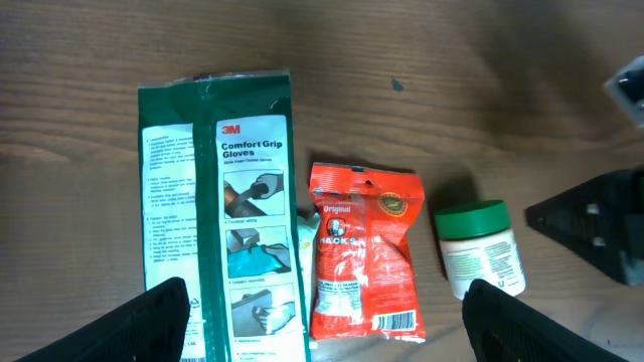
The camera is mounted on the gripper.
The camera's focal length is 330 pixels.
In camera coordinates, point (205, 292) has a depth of twenty-six centimetres.
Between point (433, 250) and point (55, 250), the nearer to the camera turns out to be point (55, 250).
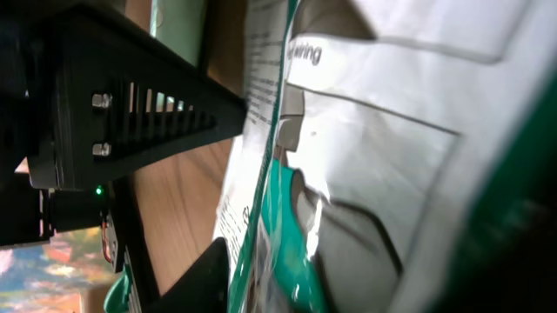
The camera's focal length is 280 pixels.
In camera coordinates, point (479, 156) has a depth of six centimetres.
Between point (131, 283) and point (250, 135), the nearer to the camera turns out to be point (250, 135).
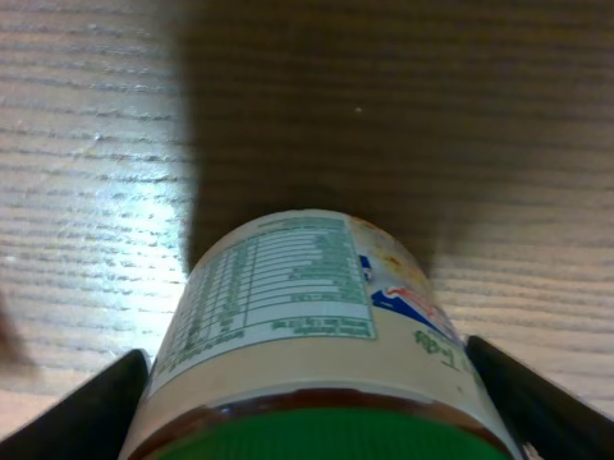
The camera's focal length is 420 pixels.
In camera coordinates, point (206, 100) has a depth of nine centimetres.
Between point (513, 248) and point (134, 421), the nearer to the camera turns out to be point (134, 421).
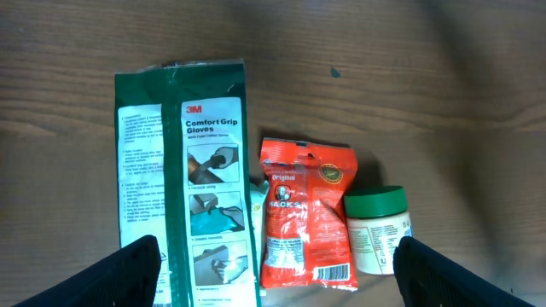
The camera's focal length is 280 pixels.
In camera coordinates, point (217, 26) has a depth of thirty-three centimetres.
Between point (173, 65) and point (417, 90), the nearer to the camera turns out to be point (173, 65).
